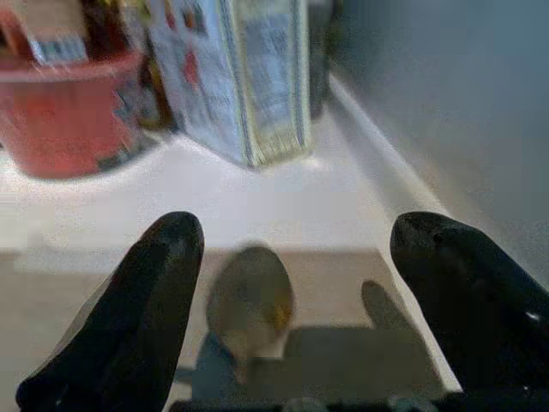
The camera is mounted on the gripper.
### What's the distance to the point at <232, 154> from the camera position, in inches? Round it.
Roughly 12 inches.

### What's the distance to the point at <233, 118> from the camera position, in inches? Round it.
Roughly 11 inches.

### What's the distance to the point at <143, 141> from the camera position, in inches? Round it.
Roughly 13 inches.

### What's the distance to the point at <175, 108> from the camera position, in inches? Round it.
Roughly 13 inches.

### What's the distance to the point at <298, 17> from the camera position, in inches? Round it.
Roughly 10 inches.

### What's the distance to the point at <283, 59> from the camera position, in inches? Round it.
Roughly 10 inches.

